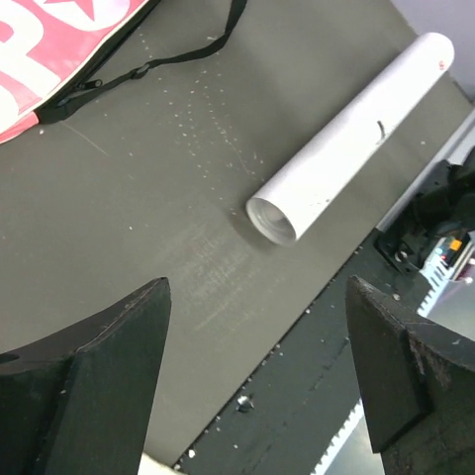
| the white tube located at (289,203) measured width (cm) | 6.1 |
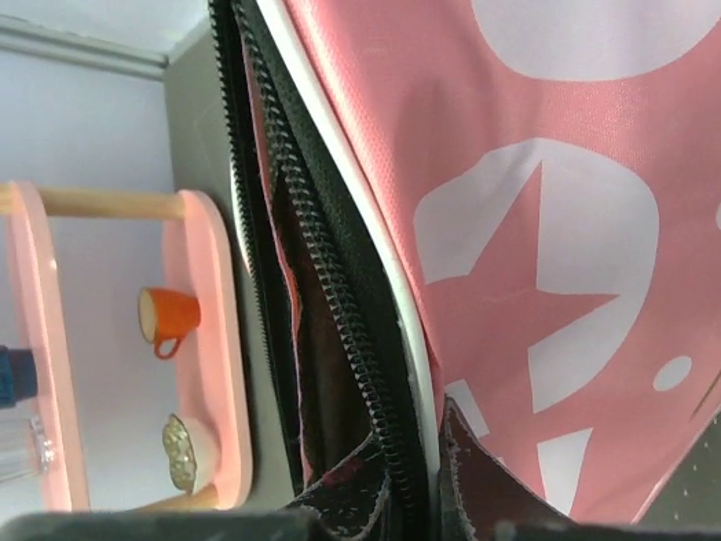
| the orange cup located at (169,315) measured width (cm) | 6.5 |
